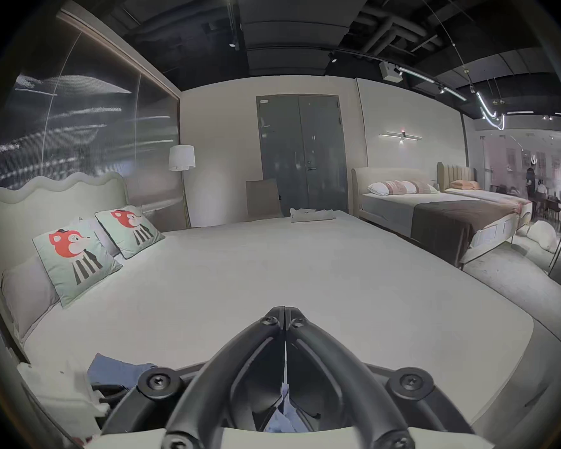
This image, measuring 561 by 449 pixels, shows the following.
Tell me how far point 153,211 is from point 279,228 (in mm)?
1777

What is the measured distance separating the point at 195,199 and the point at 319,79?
10.092 feet

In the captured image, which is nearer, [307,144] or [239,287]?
[239,287]

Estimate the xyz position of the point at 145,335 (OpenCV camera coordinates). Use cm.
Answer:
(-33.1, 26.1, 30.2)

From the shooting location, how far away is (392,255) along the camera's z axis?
1.886 feet

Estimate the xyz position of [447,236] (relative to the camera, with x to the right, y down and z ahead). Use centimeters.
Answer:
(140.1, 9.2, 108.5)

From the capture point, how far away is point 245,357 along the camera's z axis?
0.06m

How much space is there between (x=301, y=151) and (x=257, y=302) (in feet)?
9.30

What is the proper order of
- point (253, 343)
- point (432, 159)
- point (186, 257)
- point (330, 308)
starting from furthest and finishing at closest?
1. point (432, 159)
2. point (186, 257)
3. point (330, 308)
4. point (253, 343)

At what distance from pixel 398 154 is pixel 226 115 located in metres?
3.26

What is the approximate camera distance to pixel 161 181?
2.12m

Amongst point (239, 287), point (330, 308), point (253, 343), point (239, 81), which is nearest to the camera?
point (253, 343)

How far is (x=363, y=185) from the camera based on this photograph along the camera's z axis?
9.135 ft

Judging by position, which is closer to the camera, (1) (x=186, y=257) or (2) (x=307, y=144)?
(1) (x=186, y=257)

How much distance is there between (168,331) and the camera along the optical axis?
32.4 cm

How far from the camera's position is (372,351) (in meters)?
0.24

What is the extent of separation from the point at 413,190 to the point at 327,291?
299.7 centimetres

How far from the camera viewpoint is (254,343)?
0.232 ft

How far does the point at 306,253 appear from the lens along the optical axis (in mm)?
701

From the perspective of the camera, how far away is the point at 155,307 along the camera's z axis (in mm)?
411

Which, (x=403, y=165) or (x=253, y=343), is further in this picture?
(x=403, y=165)

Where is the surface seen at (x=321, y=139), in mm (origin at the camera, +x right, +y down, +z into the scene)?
(683, -1457, 2817)

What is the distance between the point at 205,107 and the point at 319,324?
345.7cm
